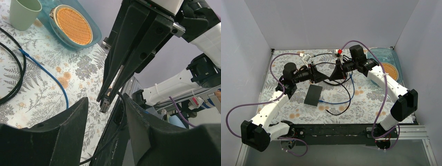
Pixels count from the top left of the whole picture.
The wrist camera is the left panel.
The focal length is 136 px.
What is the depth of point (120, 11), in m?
0.159
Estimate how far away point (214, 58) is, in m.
0.330
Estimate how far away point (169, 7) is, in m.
0.142
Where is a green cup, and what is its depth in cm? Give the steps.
Pixel: (24, 13)
Edge pixels: (9, 15), (37, 15)
Apparent span = 37 - 9 = 28 px
True span ≈ 8.6 cm
Depth = focal length × true span / apparent span = 136 × 8.6 / 28 = 41.8 cm
